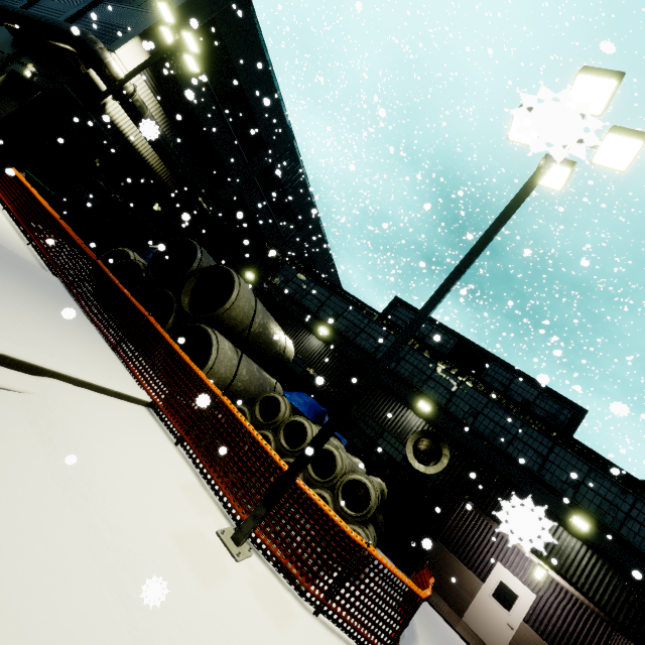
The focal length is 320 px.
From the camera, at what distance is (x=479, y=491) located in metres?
12.1

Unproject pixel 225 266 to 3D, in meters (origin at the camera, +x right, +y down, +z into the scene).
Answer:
(-3.09, -1.78, 10.24)

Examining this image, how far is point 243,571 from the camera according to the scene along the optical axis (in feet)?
14.5

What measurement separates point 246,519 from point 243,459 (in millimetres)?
1050

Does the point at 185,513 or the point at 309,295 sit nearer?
the point at 185,513

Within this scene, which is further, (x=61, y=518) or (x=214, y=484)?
(x=214, y=484)

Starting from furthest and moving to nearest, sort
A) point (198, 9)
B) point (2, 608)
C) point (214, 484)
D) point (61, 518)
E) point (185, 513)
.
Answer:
point (198, 9)
point (214, 484)
point (185, 513)
point (61, 518)
point (2, 608)

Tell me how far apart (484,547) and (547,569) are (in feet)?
7.30

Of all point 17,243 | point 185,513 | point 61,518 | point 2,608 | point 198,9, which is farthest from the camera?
point 198,9

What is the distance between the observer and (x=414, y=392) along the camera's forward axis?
46.4 feet

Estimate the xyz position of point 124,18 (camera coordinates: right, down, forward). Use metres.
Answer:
(-9.86, -15.13, 16.06)

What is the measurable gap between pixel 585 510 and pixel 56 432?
1523 cm

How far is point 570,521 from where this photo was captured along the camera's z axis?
11.1 meters

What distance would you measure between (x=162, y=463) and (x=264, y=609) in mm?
2546

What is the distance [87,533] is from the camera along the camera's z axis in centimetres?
318

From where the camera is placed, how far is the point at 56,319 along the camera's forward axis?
6430 millimetres

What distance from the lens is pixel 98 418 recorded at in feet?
16.0

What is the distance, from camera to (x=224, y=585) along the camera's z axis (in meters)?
3.89

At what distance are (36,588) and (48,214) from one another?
39.4ft

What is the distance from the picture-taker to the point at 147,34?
14250 millimetres

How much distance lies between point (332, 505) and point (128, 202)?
1815cm

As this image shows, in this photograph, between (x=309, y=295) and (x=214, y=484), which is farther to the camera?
(x=309, y=295)

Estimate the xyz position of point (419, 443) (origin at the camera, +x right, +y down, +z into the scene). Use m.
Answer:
(3.08, 3.85, 10.21)
